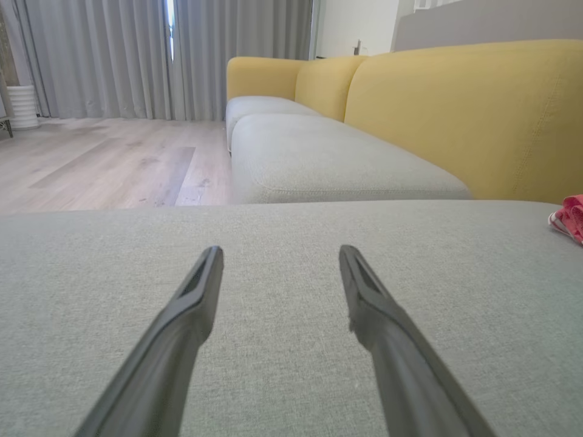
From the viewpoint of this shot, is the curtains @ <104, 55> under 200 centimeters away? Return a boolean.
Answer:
False
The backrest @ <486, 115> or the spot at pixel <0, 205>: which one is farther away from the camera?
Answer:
spot at pixel <0, 205>
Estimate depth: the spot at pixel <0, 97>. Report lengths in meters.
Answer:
2.099
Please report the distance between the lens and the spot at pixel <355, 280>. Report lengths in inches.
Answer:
3.5
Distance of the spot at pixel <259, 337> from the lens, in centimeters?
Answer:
20.3
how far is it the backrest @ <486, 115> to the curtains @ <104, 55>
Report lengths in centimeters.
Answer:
362.9
